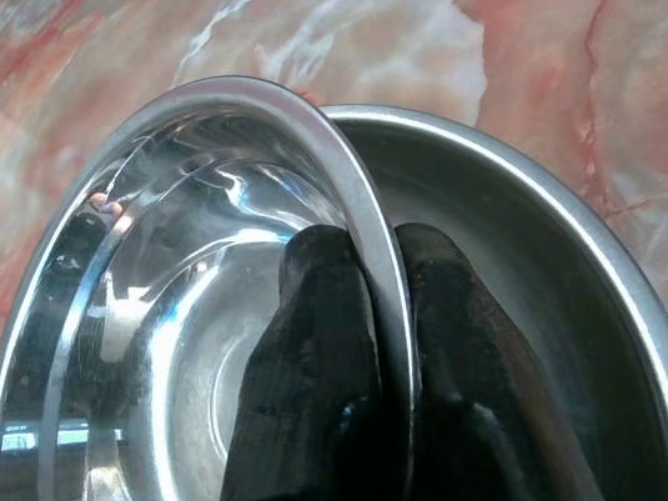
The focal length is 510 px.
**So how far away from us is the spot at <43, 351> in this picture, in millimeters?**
159 mm

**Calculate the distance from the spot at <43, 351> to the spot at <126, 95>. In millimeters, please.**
179 mm

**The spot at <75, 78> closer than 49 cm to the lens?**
yes

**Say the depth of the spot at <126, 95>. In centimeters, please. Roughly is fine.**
29 cm

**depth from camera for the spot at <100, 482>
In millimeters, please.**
150 mm

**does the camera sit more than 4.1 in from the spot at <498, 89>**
yes

